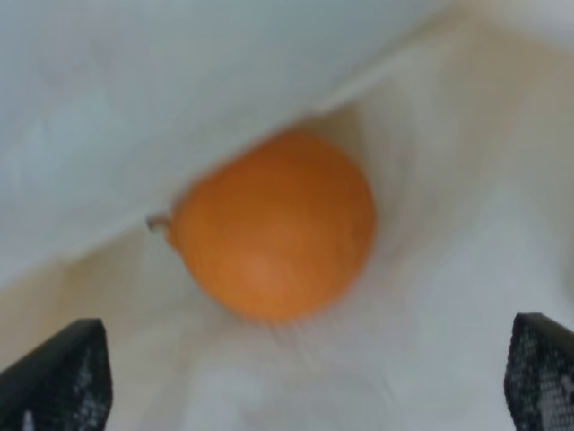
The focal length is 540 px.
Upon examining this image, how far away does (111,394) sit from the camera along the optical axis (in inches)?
4.76

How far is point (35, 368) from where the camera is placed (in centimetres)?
9.2

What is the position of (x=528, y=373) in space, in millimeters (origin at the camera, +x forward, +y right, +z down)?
(112, 48, 32)

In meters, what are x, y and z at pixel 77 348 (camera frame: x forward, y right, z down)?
(0.101, -0.039, 0.024)

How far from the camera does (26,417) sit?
0.273 ft

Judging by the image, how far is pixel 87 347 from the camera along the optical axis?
0.106m

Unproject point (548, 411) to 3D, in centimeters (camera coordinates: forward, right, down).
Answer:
(10.5, 4.9, 3.7)

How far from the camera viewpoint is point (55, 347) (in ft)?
0.328

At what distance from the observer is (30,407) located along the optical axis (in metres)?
0.085

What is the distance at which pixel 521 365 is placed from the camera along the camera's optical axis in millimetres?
115

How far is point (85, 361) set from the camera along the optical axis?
0.105m

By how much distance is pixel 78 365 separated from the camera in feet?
0.333
